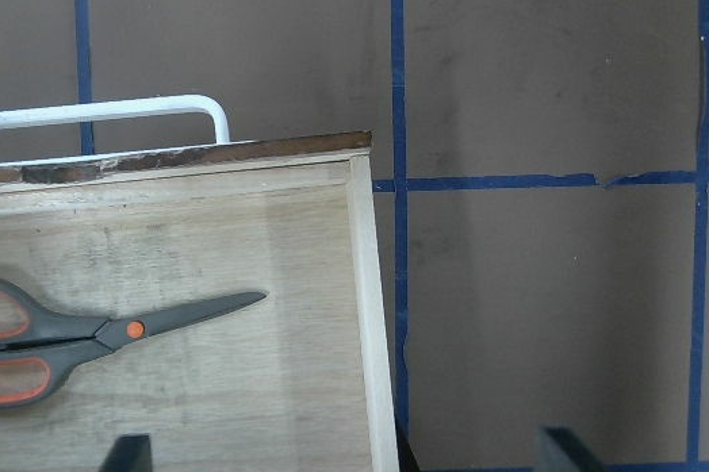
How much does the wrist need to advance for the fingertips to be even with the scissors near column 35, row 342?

Around 8.4 inches to go.

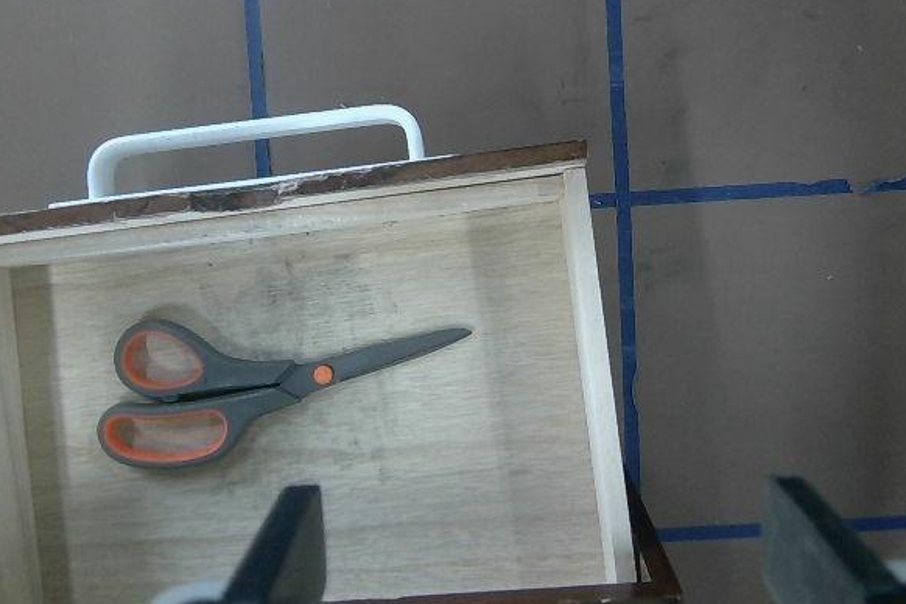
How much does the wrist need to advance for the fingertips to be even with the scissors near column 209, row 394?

Around 8.5 inches to go.

